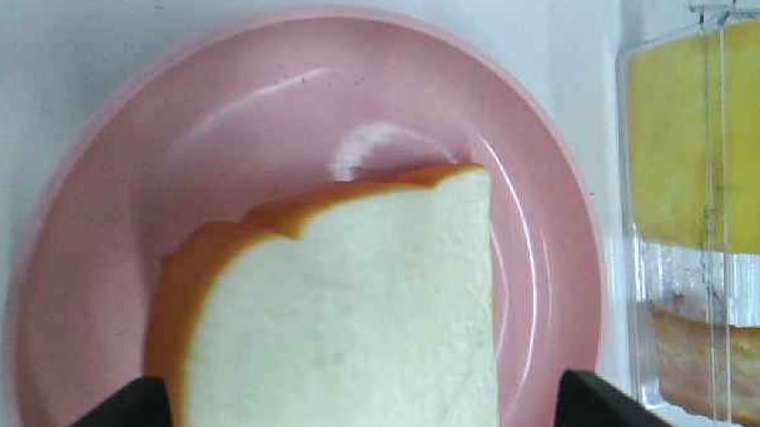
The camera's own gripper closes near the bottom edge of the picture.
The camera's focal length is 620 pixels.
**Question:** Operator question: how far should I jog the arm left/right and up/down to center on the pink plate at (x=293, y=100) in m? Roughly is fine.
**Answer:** left 0.02m; up 0.05m

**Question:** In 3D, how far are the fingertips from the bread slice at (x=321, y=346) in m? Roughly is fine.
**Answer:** roughly 0.05m

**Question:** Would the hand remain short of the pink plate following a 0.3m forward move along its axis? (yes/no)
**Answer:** no

